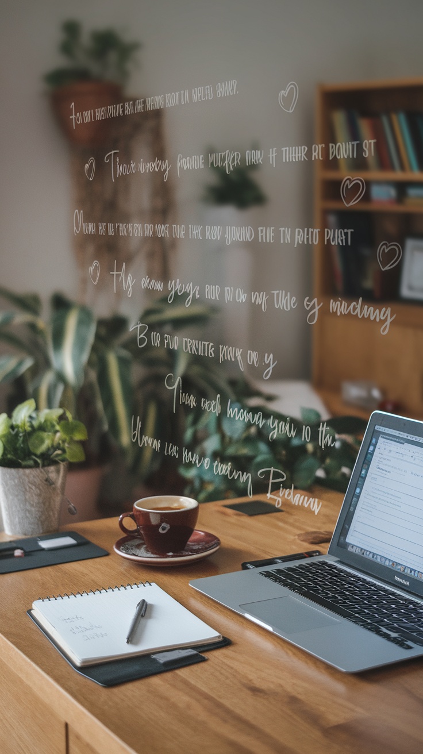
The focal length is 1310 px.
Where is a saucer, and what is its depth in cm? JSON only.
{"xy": [180, 558], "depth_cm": 193.4}
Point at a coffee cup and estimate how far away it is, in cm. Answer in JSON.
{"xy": [163, 522], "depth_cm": 192.8}
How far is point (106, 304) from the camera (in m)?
2.763
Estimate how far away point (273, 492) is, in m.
2.281
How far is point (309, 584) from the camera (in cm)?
183.4
